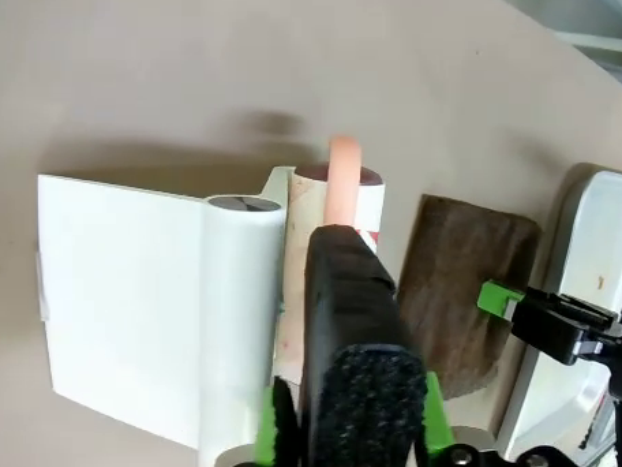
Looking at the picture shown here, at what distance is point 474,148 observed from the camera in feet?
1.095

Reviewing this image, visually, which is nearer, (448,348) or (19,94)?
(19,94)

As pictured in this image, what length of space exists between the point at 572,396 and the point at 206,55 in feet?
2.301

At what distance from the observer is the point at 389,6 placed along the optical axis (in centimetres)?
25.8

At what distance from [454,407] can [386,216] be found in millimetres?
230

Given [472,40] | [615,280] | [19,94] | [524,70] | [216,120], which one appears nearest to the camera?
[19,94]

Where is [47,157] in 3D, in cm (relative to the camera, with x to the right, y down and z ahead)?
(-10.8, -3.3, 18.2)

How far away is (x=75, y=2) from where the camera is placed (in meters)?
0.169

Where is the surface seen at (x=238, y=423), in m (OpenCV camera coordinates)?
(-0.025, 0.064, 0.156)

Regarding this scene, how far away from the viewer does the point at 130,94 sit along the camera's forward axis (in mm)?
195

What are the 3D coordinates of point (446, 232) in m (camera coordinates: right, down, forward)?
(0.093, -0.001, 0.330)

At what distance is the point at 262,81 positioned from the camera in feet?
0.751

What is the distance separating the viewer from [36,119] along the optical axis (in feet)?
0.573

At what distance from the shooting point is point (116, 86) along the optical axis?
19.1 centimetres

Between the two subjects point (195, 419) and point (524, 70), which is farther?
point (524, 70)

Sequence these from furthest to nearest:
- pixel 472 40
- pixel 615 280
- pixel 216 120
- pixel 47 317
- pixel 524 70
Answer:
pixel 615 280
pixel 524 70
pixel 472 40
pixel 216 120
pixel 47 317

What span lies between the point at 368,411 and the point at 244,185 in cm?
16.6

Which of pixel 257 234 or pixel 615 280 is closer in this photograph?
pixel 257 234

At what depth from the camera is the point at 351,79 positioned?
25.8 cm

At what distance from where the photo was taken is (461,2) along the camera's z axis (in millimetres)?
288

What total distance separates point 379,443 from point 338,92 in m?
0.202

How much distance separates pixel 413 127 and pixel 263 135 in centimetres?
10.4

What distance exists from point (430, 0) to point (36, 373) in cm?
29.7
